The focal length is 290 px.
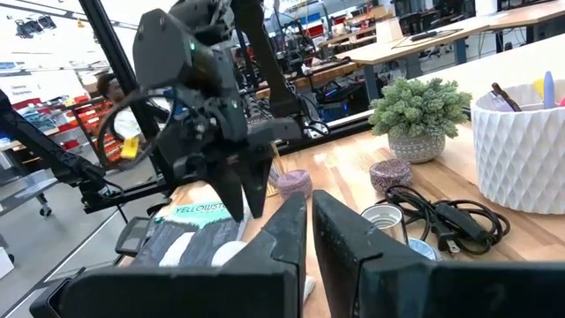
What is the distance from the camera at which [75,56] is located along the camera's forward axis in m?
4.099

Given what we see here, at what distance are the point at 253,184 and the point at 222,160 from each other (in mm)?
44

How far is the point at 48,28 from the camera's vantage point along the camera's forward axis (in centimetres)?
387.5

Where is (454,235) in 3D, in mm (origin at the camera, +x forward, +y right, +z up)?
(296, 173, -80)

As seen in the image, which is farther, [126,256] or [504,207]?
[126,256]

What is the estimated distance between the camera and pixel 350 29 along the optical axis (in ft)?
9.167

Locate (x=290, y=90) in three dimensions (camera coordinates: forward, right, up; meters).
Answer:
(0.679, 0.013, 0.153)

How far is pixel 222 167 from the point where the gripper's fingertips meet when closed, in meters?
0.221

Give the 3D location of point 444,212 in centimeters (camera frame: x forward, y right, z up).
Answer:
(31.2, 17.2, -6.0)

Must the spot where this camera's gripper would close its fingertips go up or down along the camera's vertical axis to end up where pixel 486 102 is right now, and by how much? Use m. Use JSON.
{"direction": "up", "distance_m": 0.083}

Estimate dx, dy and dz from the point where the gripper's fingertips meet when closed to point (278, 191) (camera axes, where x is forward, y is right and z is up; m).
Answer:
(0.390, -0.021, -0.040)

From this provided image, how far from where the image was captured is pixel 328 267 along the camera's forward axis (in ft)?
0.290

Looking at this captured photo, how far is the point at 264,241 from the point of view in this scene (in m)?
0.069

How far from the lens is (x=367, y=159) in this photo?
0.563 metres

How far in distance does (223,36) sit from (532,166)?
13.92 inches

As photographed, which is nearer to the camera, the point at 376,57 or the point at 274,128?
the point at 274,128

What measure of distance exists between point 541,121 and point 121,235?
1.919ft

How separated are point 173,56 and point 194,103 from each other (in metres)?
0.050

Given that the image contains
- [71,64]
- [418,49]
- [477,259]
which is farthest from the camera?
[71,64]

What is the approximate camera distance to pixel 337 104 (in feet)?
7.419

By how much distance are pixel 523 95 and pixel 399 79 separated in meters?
0.177

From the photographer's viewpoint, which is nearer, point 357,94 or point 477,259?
point 477,259

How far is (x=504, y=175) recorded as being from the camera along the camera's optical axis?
0.313 metres

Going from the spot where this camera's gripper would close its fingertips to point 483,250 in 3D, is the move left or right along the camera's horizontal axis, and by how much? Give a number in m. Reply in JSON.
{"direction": "right", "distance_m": 0.180}

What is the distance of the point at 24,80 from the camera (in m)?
3.656

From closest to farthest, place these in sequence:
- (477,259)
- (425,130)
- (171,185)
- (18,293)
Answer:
(477,259)
(425,130)
(171,185)
(18,293)

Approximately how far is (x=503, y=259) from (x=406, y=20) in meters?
2.624
